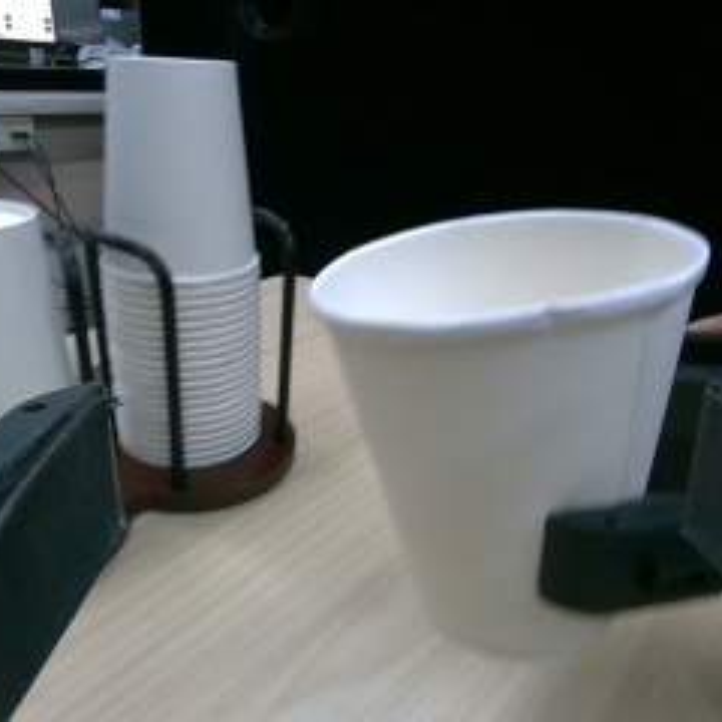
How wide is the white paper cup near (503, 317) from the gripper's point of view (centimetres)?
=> 6.7 cm
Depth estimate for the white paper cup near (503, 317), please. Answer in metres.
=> 0.114 m
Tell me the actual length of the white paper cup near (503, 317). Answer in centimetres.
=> 9.7 cm
